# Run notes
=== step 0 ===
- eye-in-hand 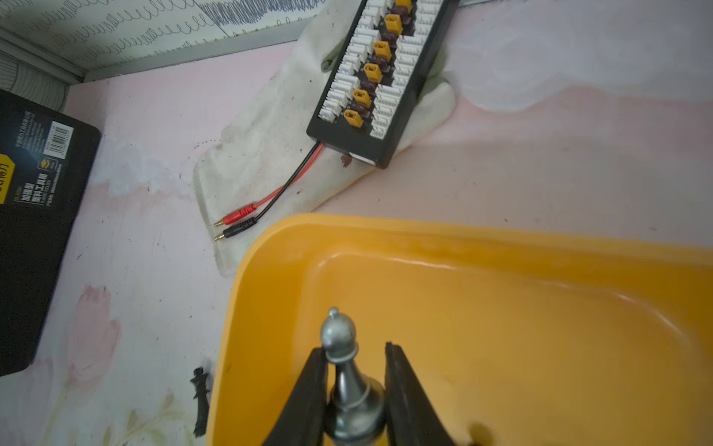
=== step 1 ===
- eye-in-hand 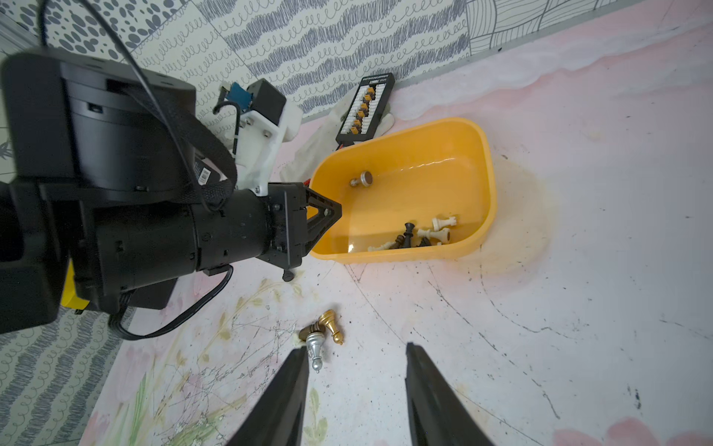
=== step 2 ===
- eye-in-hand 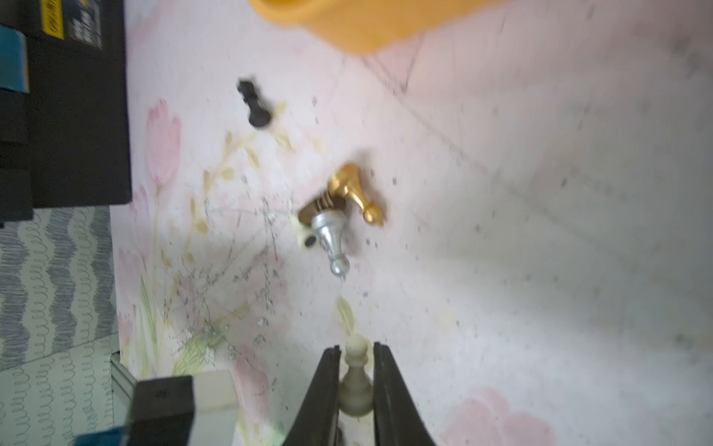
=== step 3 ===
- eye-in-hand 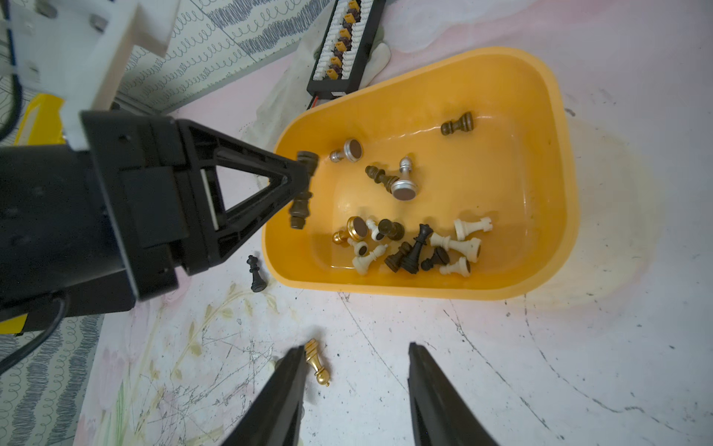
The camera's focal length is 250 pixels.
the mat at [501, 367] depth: 18.7 centimetres
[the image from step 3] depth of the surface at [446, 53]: 26.4 centimetres
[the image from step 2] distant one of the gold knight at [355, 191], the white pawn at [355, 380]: the gold knight
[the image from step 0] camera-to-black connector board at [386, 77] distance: 17.9 centimetres
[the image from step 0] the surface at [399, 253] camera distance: 16.7 centimetres
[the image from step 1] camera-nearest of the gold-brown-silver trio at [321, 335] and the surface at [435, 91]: the gold-brown-silver trio at [321, 335]
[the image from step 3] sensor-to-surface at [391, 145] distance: 26.8 centimetres
